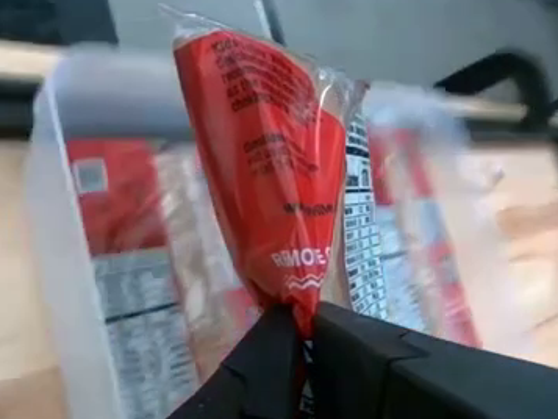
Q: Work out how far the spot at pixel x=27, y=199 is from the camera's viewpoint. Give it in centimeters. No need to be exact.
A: roughly 19 cm
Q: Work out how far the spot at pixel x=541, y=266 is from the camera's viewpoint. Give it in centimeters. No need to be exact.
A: roughly 51 cm
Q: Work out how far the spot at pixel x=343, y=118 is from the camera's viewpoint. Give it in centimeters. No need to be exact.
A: roughly 12 cm
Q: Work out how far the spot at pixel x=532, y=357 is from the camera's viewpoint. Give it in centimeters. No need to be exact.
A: roughly 44 cm
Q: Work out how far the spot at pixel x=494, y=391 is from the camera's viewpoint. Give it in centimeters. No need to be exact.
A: roughly 6 cm
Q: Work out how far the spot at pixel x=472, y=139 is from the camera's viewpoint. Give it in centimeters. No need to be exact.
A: roughly 51 cm
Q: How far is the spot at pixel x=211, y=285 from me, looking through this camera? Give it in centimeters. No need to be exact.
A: roughly 21 cm
